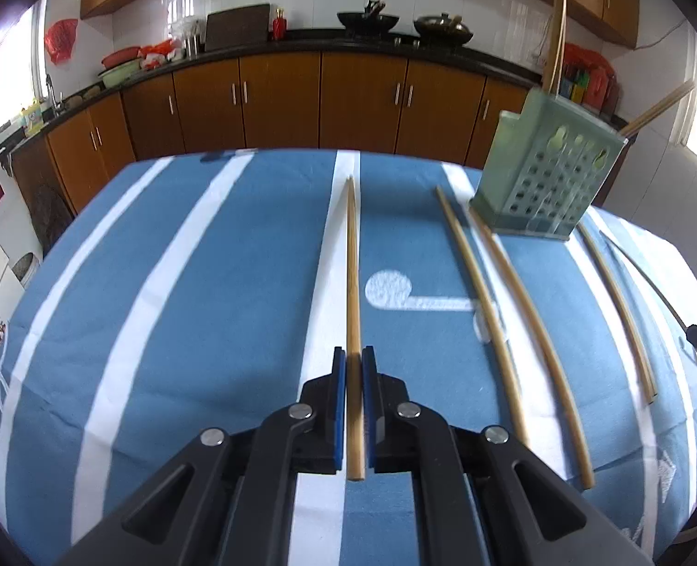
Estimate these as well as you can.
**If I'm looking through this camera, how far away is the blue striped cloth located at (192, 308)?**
Roughly 16.7 cm from the viewpoint.

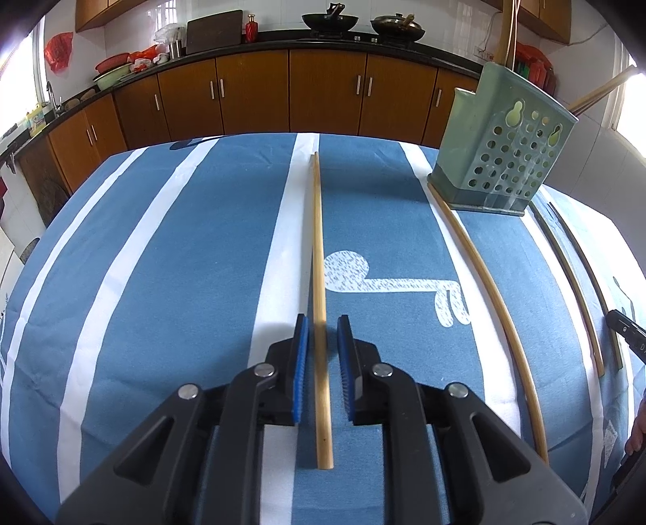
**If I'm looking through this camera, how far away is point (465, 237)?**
Roughly 17.8 cm from the viewpoint.

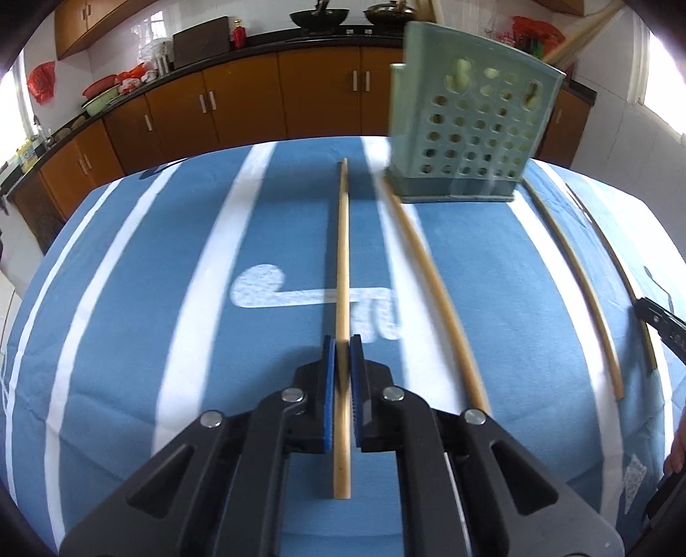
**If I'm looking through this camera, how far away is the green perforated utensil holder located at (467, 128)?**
Roughly 15.1 cm from the viewpoint.

